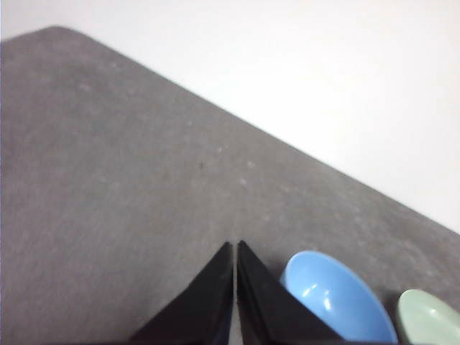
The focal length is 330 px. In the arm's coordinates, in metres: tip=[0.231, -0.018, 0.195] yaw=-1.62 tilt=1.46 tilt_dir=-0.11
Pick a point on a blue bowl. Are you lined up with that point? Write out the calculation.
Blue bowl: pixel (335, 296)
Spot straight below the gripper: below the image
Gap right in the image ≈ 0.210 m
Gap up in the image ≈ 0.180 m
Image right, in the arm's axes = (cos(yaw), sin(yaw)) = (cos(-1.62), sin(-1.62)) = (-0.049, -0.999)
Image up, in the arm's axes = (-sin(yaw), cos(yaw)) = (0.999, -0.049)
Move = gap right × image right + gap up × image up = 0.210 × (-0.049, -0.999) + 0.180 × (0.999, -0.049) = (0.170, -0.219) m
Goal = tip + move = (0.231, -0.018) + (0.170, -0.219) = (0.401, -0.237) m
Distance to move = √(0.170² + (-0.219)²) = 0.277 m
Lined up (within 0.02 m)? 0.277 ≥ 0.02, so no
